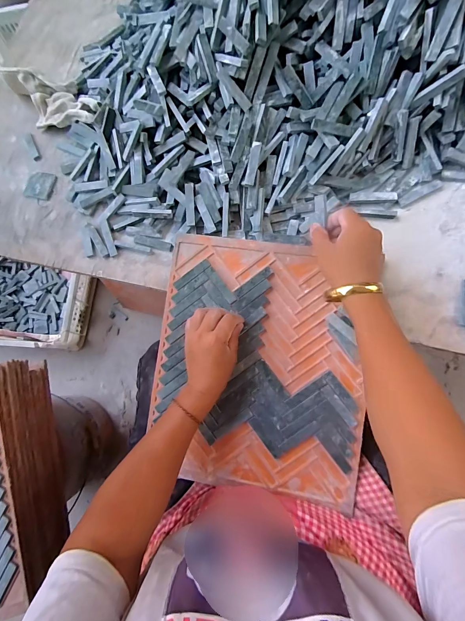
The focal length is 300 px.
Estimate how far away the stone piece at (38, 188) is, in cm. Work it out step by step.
Opposite edges: (45, 172), (36, 199)
Real size ≈ 5.1 cm
Size in the image = √((45 − 36)² + (199 − 172)²) = 28 px
Distance = focal length × real size / size in the image = 300 × 5.1 / 28 = 54.6 cm
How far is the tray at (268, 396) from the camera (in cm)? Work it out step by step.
Opposite edges: (272, 241), (272, 491)
Real size ≈ 35.6 cm
Size in the image = 491 − 241 = 250 px
Distance = focal length × real size / size in the image = 300 × 35.6 / 250 = 42.7 cm
